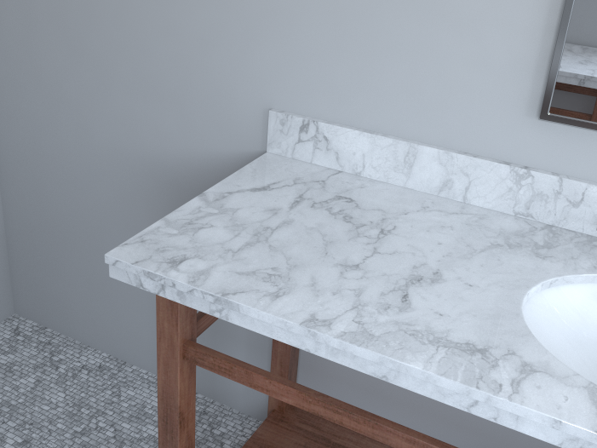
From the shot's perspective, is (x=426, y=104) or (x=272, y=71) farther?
(x=272, y=71)

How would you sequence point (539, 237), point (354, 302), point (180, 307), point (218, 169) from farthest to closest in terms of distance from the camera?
point (218, 169), point (539, 237), point (180, 307), point (354, 302)

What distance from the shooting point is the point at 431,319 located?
127 centimetres

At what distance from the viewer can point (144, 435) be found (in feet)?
7.18

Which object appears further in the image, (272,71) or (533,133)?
(272,71)

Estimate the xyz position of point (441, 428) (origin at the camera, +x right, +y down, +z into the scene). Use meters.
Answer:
(0.37, 0.53, 1.99)

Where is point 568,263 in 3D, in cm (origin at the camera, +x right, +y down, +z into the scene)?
(52, 8, 148)

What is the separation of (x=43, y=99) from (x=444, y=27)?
4.01 feet

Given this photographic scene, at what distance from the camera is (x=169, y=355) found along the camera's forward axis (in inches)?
57.2

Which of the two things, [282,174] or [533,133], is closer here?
[533,133]

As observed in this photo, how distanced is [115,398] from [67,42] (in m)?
1.08

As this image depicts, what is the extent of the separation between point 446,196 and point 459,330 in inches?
20.2

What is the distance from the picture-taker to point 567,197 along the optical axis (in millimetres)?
1584

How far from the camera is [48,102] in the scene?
2.19 meters

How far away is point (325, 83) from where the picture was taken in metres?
1.75

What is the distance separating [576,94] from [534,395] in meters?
0.65

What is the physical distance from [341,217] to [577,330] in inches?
19.7

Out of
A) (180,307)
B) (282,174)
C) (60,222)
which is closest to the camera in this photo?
(180,307)

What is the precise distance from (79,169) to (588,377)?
1.51 meters

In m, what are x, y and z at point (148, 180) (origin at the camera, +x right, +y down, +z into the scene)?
(-0.43, -0.12, 2.12)

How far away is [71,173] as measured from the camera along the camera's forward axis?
226 cm

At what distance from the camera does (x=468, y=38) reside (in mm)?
1568

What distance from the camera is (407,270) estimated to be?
4.63 feet
